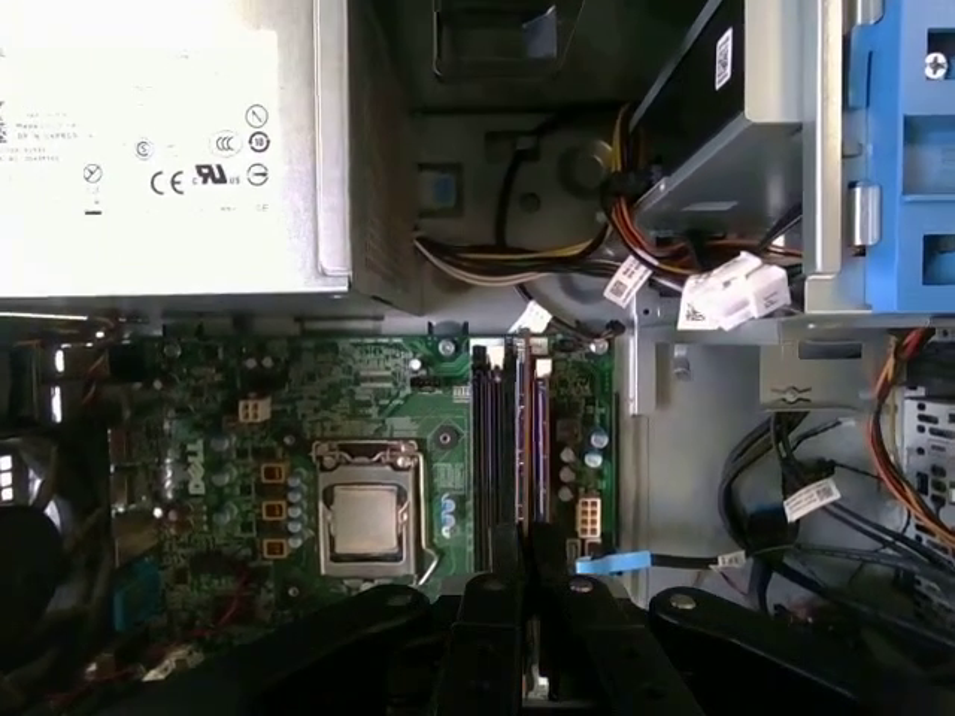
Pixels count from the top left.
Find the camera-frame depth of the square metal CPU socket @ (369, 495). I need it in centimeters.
Roughly 27.9 centimeters from the viewpoint.
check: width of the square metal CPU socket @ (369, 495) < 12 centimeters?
Yes
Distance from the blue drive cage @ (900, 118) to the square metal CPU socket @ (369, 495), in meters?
I get 0.239 meters.
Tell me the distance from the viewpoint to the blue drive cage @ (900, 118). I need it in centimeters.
Somewhere near 12.3 centimeters.
